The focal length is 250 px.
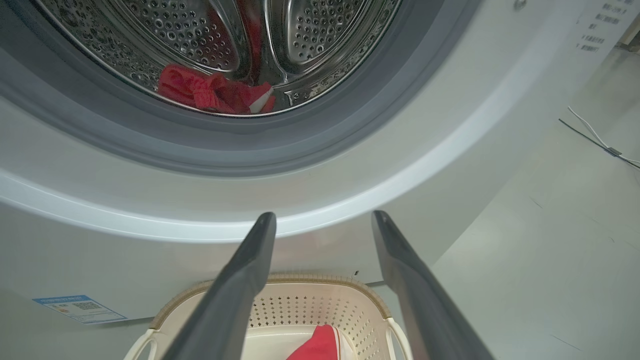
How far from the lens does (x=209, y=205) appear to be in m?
0.226

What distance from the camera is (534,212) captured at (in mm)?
596

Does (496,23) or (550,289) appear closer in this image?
(496,23)

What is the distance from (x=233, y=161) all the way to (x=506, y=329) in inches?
19.79

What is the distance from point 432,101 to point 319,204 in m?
0.137

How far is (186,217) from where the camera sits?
0.228 m

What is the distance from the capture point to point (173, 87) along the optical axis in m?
0.222

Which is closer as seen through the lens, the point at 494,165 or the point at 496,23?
the point at 496,23

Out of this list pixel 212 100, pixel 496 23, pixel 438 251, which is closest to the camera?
pixel 496 23

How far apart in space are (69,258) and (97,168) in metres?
0.110

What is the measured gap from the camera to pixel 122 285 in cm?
26.3

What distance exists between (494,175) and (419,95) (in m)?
0.135

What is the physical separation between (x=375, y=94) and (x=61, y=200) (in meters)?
0.256

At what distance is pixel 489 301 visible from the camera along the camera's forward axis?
42.5 centimetres

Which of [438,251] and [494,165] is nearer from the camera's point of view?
[494,165]

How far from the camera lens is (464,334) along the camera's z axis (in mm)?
52

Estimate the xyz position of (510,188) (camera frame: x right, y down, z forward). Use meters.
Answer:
(0.521, 0.030, 0.655)

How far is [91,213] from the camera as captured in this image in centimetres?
19.4

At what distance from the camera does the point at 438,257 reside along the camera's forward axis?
385 millimetres

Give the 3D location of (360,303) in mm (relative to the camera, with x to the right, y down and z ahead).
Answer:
(49, 155, 298)

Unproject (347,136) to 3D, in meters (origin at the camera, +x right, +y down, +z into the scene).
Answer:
(0.022, -0.032, 0.193)

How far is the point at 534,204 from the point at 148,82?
83.1cm

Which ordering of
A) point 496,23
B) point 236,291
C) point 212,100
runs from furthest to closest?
point 212,100, point 496,23, point 236,291
